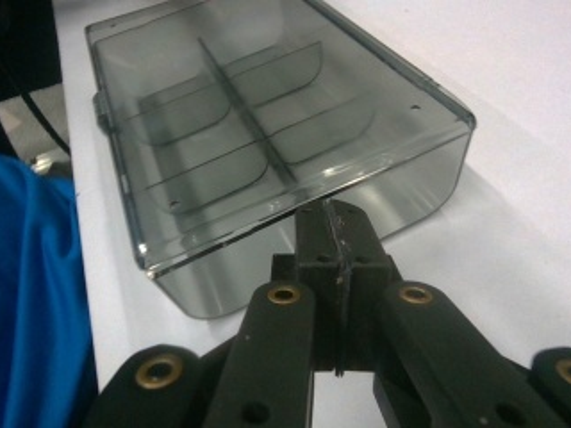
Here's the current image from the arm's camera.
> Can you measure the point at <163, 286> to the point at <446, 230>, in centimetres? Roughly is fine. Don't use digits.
eleven centimetres
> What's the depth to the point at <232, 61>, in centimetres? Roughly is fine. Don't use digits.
twenty-seven centimetres
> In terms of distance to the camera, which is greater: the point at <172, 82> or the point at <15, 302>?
the point at <172, 82>
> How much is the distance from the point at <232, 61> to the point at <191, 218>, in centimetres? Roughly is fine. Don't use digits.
fourteen centimetres
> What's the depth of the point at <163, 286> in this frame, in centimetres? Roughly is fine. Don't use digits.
twelve centimetres
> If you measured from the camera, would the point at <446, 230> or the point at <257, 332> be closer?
the point at <257, 332>
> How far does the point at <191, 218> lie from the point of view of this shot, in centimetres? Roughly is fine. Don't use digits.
nineteen centimetres
